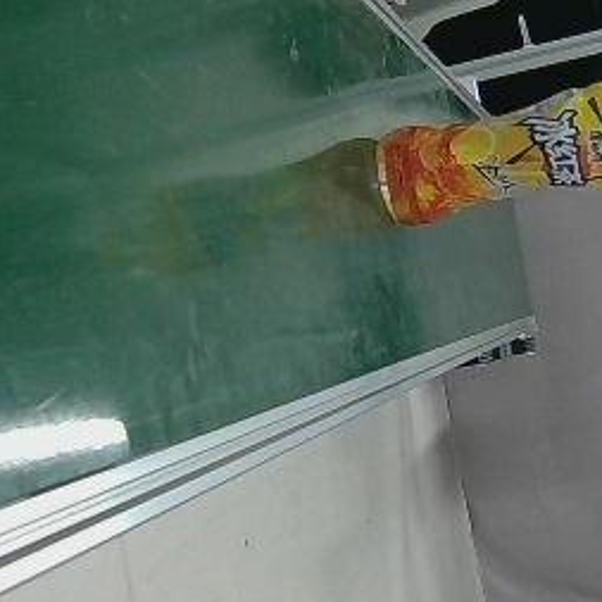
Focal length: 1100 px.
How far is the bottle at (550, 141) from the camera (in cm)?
72.0
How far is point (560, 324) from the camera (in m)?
1.714
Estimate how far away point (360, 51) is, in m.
0.704
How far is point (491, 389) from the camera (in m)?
1.763
